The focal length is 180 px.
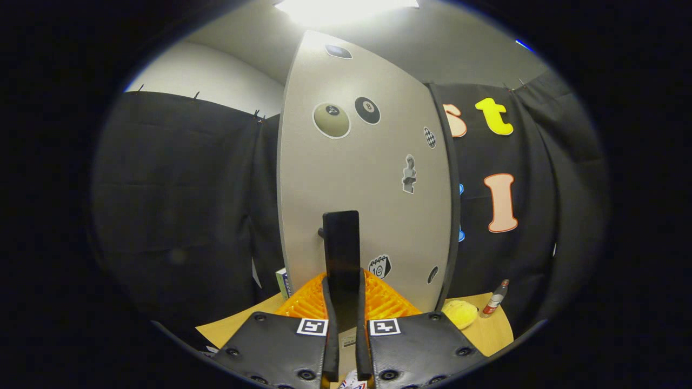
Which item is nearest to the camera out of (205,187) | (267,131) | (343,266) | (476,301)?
(343,266)

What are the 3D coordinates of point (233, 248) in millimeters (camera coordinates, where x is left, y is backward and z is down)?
(670, -810, 303)

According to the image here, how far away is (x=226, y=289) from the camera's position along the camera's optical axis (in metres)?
0.689

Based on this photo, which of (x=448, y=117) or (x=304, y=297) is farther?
(x=448, y=117)

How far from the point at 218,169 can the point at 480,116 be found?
1.371 m

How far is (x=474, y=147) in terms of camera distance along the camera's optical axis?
54.4 cm

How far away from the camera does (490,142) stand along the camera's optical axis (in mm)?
511

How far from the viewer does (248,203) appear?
948mm

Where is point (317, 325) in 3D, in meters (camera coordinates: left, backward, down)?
(0.017, -0.064, 0.068)

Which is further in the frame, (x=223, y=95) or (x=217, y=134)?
(x=223, y=95)

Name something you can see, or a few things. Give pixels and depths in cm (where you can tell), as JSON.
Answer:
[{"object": "shoe cabinet door", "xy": [373, 178]}, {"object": "black vertical bar handle", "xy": [341, 243], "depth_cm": 13.5}, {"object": "small bottle", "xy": [495, 299]}, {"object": "small box", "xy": [281, 282]}]

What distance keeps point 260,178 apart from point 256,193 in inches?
4.25

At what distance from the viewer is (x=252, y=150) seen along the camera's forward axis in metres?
1.004

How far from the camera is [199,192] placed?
0.699 m

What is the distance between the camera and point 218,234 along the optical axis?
76.1cm

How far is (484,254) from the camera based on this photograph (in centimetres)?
52.7

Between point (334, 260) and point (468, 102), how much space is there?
2.837 feet

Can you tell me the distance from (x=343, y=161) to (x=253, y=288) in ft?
3.613
